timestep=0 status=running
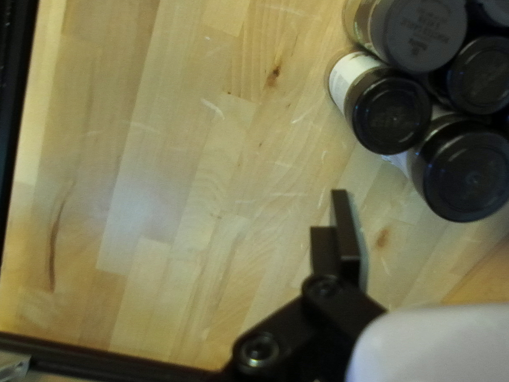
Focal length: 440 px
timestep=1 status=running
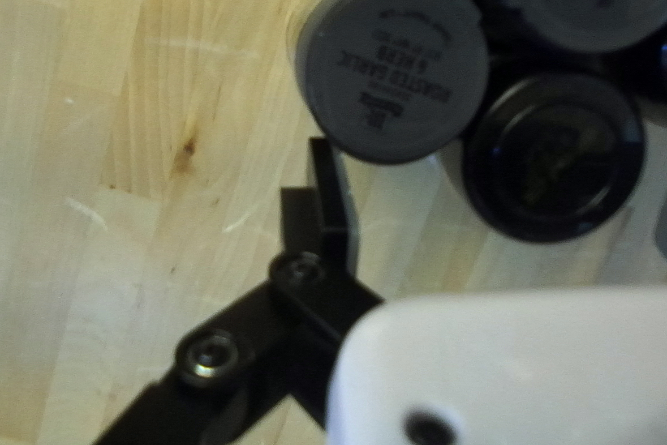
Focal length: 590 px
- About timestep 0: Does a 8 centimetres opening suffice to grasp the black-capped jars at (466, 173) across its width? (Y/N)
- Y
